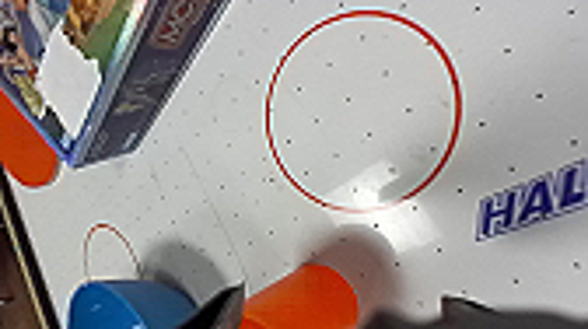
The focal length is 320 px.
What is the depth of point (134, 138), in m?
0.301
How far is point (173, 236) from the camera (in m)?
0.309
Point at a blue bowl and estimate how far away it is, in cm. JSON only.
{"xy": [159, 306], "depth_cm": 25.7}
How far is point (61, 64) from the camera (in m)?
0.245
